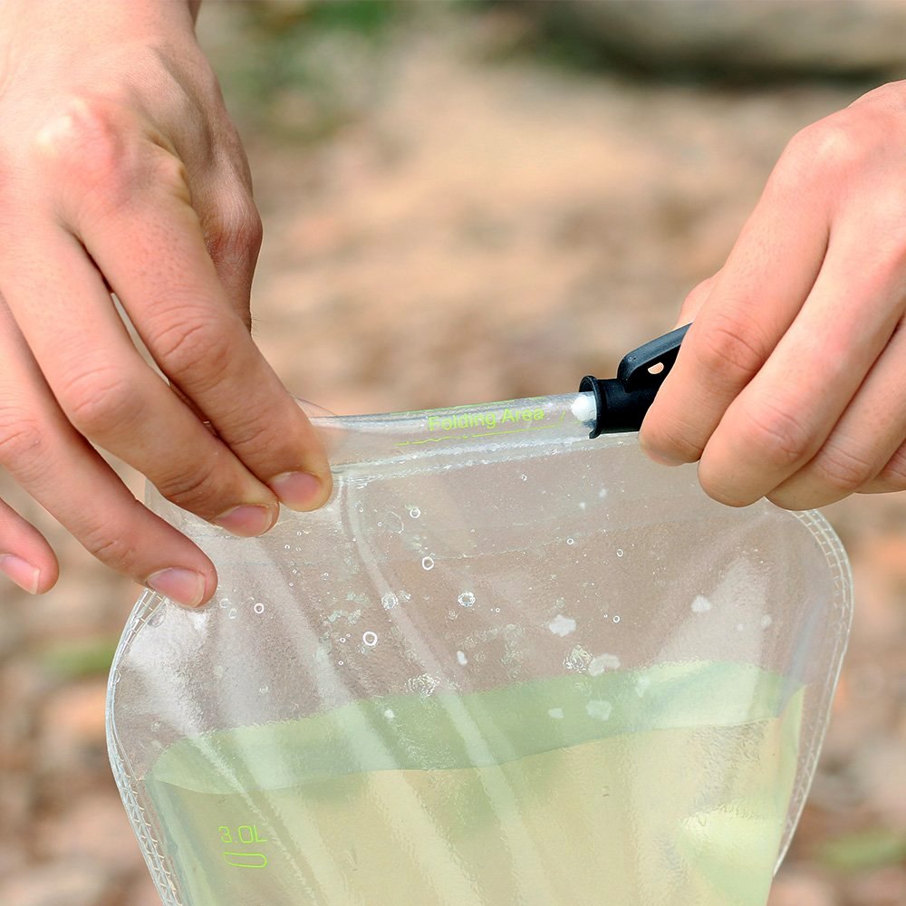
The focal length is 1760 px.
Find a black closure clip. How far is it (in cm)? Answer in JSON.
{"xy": [632, 384], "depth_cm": 41.8}
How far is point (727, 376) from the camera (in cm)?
40.2
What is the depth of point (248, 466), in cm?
40.3
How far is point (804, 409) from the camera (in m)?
0.39
